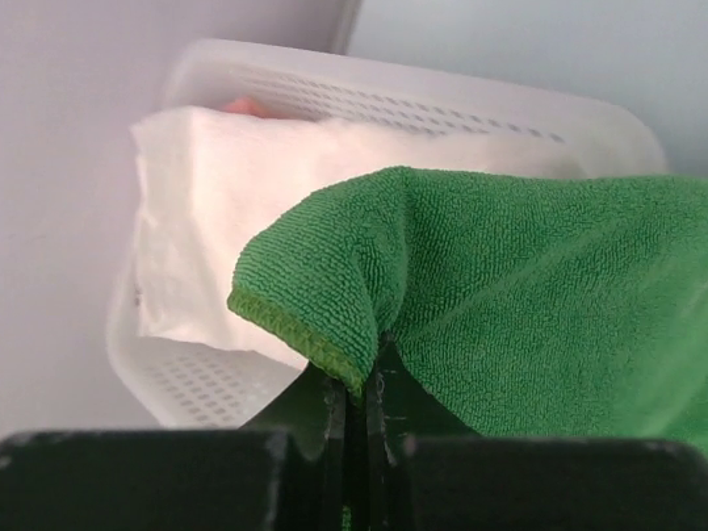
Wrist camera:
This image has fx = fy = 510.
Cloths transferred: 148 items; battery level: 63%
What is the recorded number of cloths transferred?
148 items

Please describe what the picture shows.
The picture shows a dark gripper holding a green cloth above a white plastic basket that contains a folded white cloth.

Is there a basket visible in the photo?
Yes, a white basket is visible.

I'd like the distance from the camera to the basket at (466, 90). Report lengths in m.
About 0.26 meters.

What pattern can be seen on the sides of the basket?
The sides of the basket have rows of small holes.

